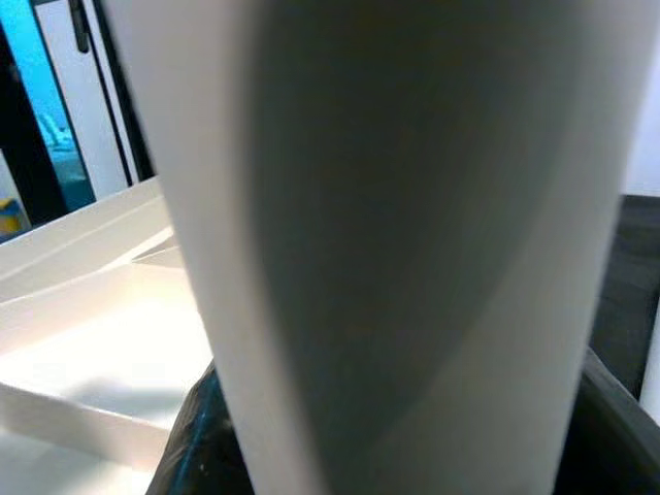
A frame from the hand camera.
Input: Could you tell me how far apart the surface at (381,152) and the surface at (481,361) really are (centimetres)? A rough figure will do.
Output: About 3 cm, straight-line.
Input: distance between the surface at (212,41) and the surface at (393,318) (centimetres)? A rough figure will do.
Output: About 4 cm.
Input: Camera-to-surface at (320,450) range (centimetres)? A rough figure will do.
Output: That's 6 cm.
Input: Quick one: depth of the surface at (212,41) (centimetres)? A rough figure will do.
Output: Approximately 4 cm.
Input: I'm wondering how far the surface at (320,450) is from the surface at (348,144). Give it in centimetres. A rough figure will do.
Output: Straight line: 4 cm.
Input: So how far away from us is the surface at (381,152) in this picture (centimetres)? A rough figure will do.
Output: Roughly 4 cm.
